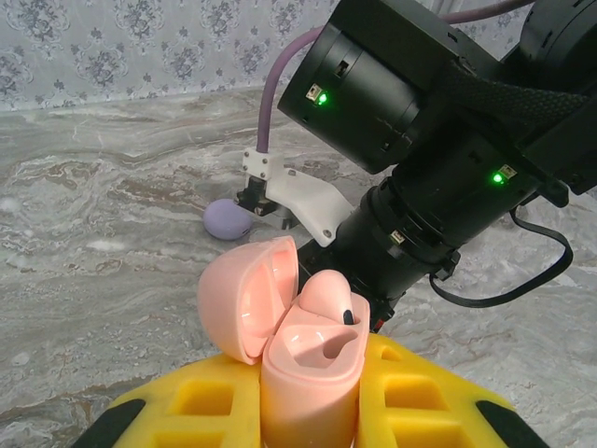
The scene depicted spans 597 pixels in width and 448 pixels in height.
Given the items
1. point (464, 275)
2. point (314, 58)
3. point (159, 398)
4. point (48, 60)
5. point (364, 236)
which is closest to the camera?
point (159, 398)

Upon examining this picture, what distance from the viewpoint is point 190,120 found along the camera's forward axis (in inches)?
20.41

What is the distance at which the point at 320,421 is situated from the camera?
0.217 feet

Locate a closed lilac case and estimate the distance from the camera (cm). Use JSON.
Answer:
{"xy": [229, 221], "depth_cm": 37.1}

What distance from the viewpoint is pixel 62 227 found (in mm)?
351

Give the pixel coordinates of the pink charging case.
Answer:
[312, 363]

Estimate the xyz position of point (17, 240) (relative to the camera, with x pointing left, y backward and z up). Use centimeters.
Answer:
(26.2, -33.1, -1.4)

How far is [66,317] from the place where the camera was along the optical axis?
11.44 inches

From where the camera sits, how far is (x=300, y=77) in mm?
156

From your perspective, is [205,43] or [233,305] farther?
[205,43]

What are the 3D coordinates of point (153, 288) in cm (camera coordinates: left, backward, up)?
(13.3, -32.4, -5.7)

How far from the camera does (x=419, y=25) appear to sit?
0.468 feet

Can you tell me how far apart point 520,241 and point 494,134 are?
372 millimetres

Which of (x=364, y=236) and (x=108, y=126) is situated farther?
(x=108, y=126)

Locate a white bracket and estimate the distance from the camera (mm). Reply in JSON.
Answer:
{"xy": [303, 201], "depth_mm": 231}

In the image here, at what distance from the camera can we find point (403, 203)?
189 mm

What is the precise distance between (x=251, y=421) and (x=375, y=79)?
0.138 metres

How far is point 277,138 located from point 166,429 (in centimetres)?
49.7

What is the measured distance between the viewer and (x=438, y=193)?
0.575 ft

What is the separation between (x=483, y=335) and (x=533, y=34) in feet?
0.945
